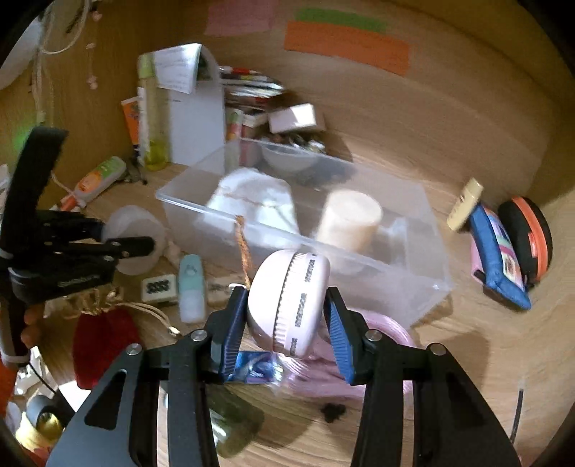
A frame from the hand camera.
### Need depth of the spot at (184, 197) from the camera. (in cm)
20.9

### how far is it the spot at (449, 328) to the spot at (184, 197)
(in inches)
12.6

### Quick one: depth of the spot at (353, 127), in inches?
13.0

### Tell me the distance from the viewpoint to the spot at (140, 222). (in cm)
16.8

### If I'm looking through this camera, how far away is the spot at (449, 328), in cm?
18.2

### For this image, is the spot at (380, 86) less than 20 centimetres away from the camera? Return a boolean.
false

